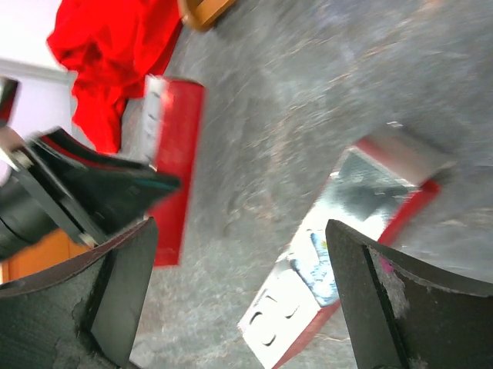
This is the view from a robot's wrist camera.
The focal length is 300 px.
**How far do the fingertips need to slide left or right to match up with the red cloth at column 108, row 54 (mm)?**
Around 204 mm to the left.

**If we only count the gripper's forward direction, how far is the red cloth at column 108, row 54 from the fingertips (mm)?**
I'd say 371 mm.

